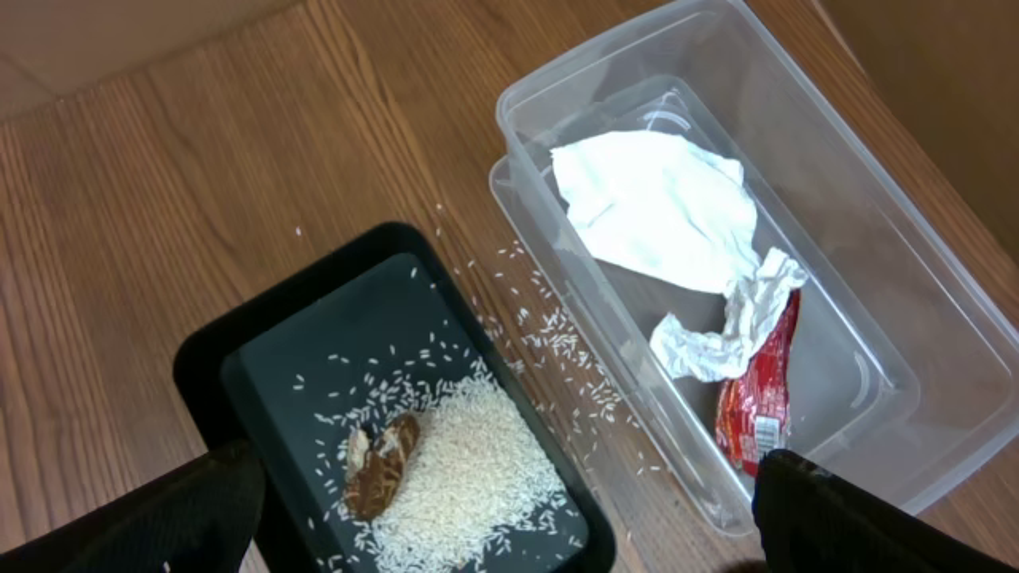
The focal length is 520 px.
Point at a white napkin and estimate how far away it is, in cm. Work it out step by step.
Location: (663, 212)
Endpoints: (618, 132), (753, 354)
Span in pixels = √((753 − 618)² + (354 − 132)²) = 260 px
True span ≈ 19.4 cm
Depth = focal length × true span / span in pixels = 520 × 19.4 / 260 = 38.8 cm
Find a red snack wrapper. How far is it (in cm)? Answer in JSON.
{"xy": [752, 422], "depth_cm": 34.3}
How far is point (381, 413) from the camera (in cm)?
36.5
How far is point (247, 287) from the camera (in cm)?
38.8
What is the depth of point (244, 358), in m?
0.372
